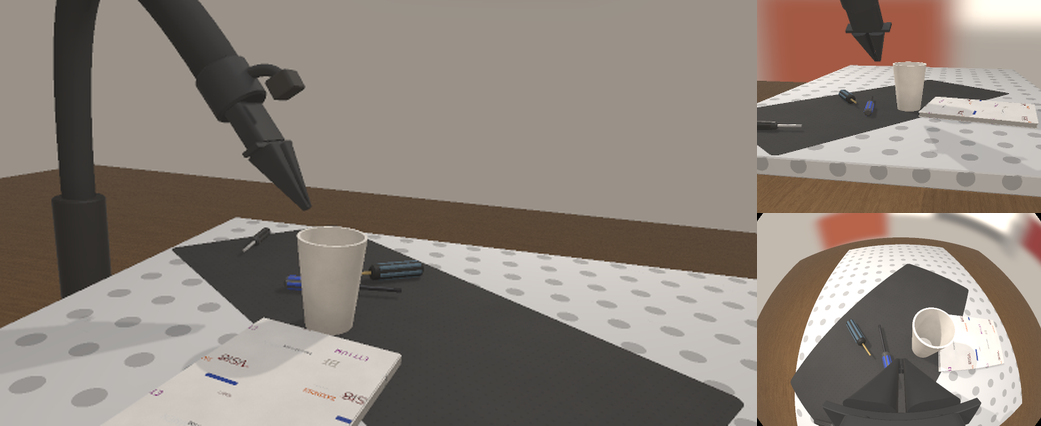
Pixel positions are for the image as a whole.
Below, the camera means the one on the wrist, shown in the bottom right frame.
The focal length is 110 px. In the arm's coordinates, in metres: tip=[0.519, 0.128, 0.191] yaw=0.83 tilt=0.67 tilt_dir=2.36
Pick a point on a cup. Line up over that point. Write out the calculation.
Cup: pixel (931, 331)
Going straight down, the gripper lands at: (899, 370)
Offset right in the image ~ 0.071 m
Offset up in the image ~ 0.075 m
Image right, in the arm's axes = (cos(yaw), sin(yaw)) = (cos(0.83), sin(0.83)) = (0.675, 0.738)
Image up, in the arm's axes = (-sin(yaw), cos(yaw)) = (-0.738, 0.675)
Move = offset right * image right + offset up * image up = 0.071 * (0.675, 0.738) + 0.075 * (-0.738, 0.675) = (-0.007, 0.103) m
Goal = tip + move = (0.519, 0.128) + (-0.007, 0.103) = (0.512, 0.231) m
Distance to move = sqrt((-0.007)**2 + 0.103**2) = 0.103 m
Already lined up (within 0.02 m)? 0.103 >= 0.02, so no
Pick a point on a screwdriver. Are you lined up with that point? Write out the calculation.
Screwdriver: pixel (885, 354)
Going straight down, the gripper lands at: (899, 370)
Offset right in the image ~ -0.029 m
Offset up in the image ~ 0.033 m
Image right, in the arm's axes = (cos(yaw), sin(yaw)) = (cos(0.83), sin(0.83)) = (0.675, 0.738)
Image up, in the arm's axes = (-sin(yaw), cos(yaw)) = (-0.738, 0.675)
Move = offset right * image right + offset up * image up = -0.029 * (0.675, 0.738) + 0.033 * (-0.738, 0.675) = (-0.044, 0.001) m
Goal = tip + move = (0.519, 0.128) + (-0.044, 0.001) = (0.475, 0.129) m
Distance to move = sqrt((-0.044)**2 + 0.001**2) = 0.044 m
Lined up (within 0.02 m)? 0.044 >= 0.02, so no
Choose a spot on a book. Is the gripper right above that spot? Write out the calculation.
Book: pixel (971, 346)
Going straight down, the gripper lands at: (899, 370)
Offset right in the image ~ 0.190 m
Offset up in the image ~ 0.040 m
Image right, in the arm's axes = (cos(yaw), sin(yaw)) = (cos(0.83), sin(0.83)) = (0.675, 0.738)
Image up, in the arm's axes = (-sin(yaw), cos(yaw)) = (-0.738, 0.675)
Move = offset right * image right + offset up * image up = 0.190 * (0.675, 0.738) + 0.040 * (-0.738, 0.675) = (0.099, 0.167) m
Goal = tip + move = (0.519, 0.128) + (0.099, 0.167) = (0.618, 0.295) m
Distance to move = sqrt(0.099**2 + 0.167**2) = 0.194 m
Lined up (within 0.02 m)? 0.194 >= 0.02, so no
